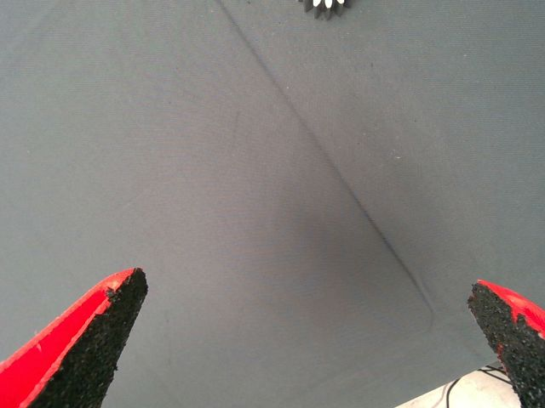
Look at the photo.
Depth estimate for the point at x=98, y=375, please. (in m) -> 0.073 m from the camera.
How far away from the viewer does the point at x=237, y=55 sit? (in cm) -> 24.3 cm.
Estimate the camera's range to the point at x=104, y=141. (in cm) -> About 26.8 cm from the camera.
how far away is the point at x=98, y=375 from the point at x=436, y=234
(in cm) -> It's about 24.4 cm.
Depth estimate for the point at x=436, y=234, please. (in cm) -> 25.5 cm from the camera.
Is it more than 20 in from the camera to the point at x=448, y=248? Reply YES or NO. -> NO.
